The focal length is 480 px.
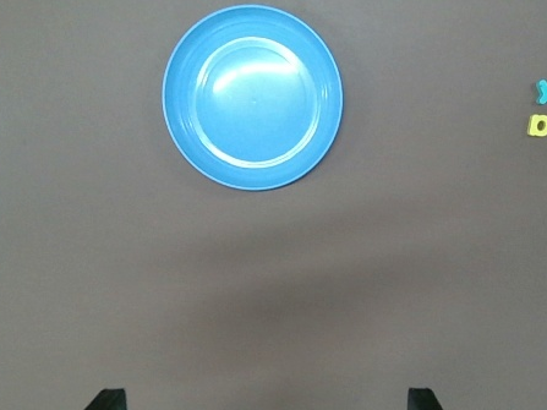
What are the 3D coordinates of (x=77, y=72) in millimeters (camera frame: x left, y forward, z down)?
(220, 550, -149)

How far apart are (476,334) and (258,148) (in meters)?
0.362

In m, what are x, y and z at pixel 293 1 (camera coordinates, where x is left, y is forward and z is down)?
(-0.022, 0.526, -0.223)

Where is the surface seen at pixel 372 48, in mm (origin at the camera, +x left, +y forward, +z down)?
(-112, 531, -176)

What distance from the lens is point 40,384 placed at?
62.4 cm

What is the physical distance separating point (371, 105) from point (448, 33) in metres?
0.116

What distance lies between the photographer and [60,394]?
626 mm

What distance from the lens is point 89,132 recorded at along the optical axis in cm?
56.1

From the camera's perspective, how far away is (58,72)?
55.0cm

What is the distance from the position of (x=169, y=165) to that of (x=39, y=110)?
0.521 feet

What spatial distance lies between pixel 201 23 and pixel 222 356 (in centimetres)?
39.9

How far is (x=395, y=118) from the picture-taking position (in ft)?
1.784

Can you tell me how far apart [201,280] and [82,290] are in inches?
5.86

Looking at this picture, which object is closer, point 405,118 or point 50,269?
point 405,118

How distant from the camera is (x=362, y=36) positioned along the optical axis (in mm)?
529

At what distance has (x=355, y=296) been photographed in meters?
0.585

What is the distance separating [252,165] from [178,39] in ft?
0.531

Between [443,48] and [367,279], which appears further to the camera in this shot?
[367,279]

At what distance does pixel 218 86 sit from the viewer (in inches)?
21.32

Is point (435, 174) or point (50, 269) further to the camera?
point (50, 269)

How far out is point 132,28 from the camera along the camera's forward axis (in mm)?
538
